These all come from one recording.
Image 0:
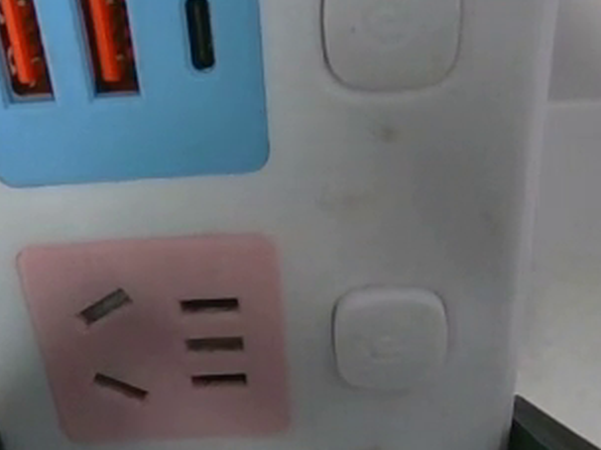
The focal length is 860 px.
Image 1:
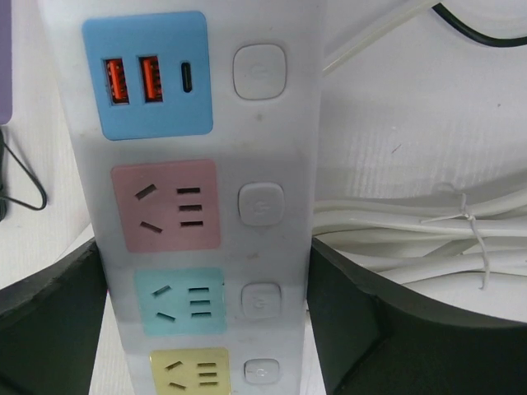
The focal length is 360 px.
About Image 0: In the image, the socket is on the left.
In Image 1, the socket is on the left.
